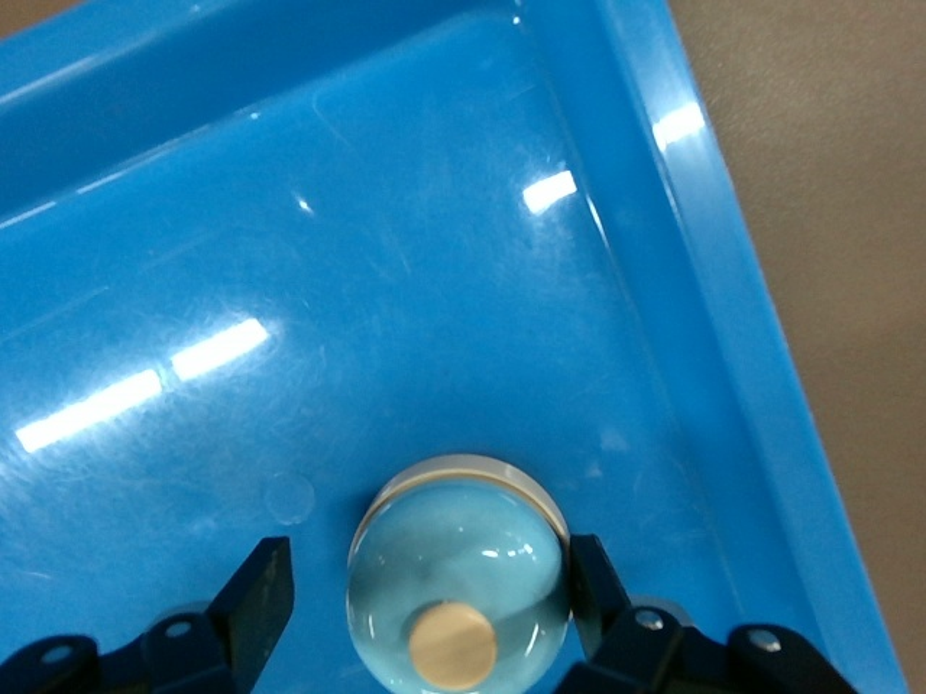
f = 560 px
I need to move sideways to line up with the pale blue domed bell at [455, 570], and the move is 8 mm right.
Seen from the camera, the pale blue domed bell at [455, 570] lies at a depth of 133 mm.
